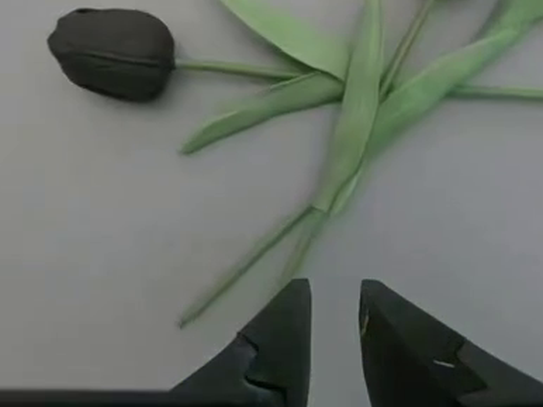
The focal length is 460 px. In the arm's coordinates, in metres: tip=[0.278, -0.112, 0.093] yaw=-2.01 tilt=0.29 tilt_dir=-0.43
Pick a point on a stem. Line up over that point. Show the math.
Stem: at (246, 71)
Spot straight below the gripper: (319, 241)
Error right in the image ~ -0.032 m
Error up in the image ~ 0.075 m
Image right, in the arm's axes = (cos(yaw), sin(yaw)) = (cos(-2.01), sin(-2.01)) = (-0.425, -0.905)
Image up, in the arm's axes = (-sin(yaw), cos(yaw)) = (0.905, -0.425)
Move = error right * image right + error up * image up = -0.032 * (-0.425, -0.905) + 0.075 * (0.905, -0.425) = (0.081, -0.003) m
Goal = tip + move = (0.278, -0.112) + (0.081, -0.003) = (0.359, -0.115) m
Distance to move = sqrt(0.081**2 + (-0.003)**2) = 0.081 m
Already lined up (within 0.02 m)? 0.081 >= 0.02, so no
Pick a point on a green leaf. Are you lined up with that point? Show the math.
Green leaf: at (315, 49)
Spot straight below the gripper: (319, 241)
Error right in the image ~ -0.002 m
Error up in the image ~ 0.084 m
Image right, in the arm's axes = (cos(yaw), sin(yaw)) = (cos(-2.01), sin(-2.01)) = (-0.425, -0.905)
Image up, in the arm's axes = (-sin(yaw), cos(yaw)) = (0.905, -0.425)
Move = error right * image right + error up * image up = -0.002 * (-0.425, -0.905) + 0.084 * (0.905, -0.425) = (0.077, -0.034) m
Goal = tip + move = (0.278, -0.112) + (0.077, -0.034) = (0.355, -0.146) m
Distance to move = sqrt(0.077**2 + (-0.034)**2) = 0.084 m
Lined up (within 0.02 m)? 0.084 >= 0.02, so no
